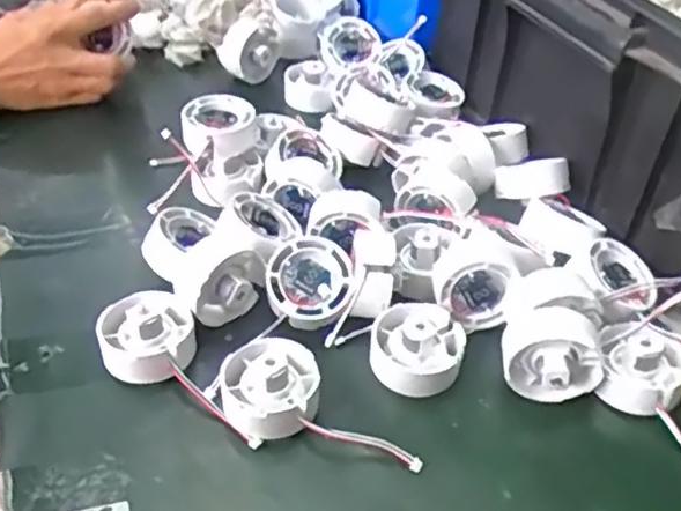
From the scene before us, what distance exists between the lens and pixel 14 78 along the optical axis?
625 mm

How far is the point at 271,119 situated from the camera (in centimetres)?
60.0

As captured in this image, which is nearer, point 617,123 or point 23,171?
point 617,123

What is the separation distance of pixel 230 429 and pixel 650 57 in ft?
1.118

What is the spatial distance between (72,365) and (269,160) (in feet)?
0.692

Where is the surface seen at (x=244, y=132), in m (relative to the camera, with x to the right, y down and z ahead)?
(-0.073, -0.094, 0.560)

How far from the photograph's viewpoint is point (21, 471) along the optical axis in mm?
384

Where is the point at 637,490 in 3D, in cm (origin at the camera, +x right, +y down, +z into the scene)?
(16.0, 12.7, 40.1)

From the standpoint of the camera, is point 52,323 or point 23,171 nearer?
point 52,323

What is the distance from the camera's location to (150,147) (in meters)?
0.604

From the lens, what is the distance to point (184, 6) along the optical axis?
0.816 metres

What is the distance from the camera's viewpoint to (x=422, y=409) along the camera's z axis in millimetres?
436

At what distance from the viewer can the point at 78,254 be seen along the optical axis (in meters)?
0.516

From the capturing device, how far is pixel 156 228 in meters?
0.480

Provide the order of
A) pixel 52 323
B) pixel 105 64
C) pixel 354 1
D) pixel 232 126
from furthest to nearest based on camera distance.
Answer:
pixel 354 1 → pixel 105 64 → pixel 232 126 → pixel 52 323

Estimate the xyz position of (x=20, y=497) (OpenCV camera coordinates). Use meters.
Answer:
(-0.165, 0.125, 0.377)

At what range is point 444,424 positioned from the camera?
1.404ft

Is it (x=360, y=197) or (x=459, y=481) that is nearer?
(x=459, y=481)

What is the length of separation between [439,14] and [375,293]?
32.2 cm

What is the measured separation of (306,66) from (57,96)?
0.226 metres

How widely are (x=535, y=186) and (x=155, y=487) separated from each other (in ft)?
1.100

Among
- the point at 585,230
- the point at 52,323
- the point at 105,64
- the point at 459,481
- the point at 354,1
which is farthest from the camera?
the point at 354,1

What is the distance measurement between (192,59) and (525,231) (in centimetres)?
39.3
